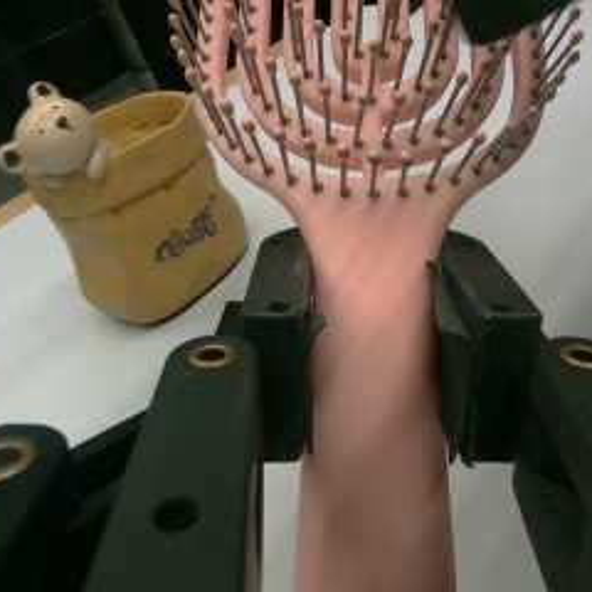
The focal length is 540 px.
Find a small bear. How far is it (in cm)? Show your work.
Location: (55, 146)
Opposite edges: (42, 177), (79, 105)
Size in the image = sqrt((79 - 42)**2 + (177 - 105)**2) = 81 px
Actual size ~ 3.0 cm
Depth = focal length * actual size / size in the image = 540 * 3.0 / 81 = 20.0 cm
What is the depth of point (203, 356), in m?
0.074
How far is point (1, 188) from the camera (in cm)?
151.1
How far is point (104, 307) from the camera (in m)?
0.242
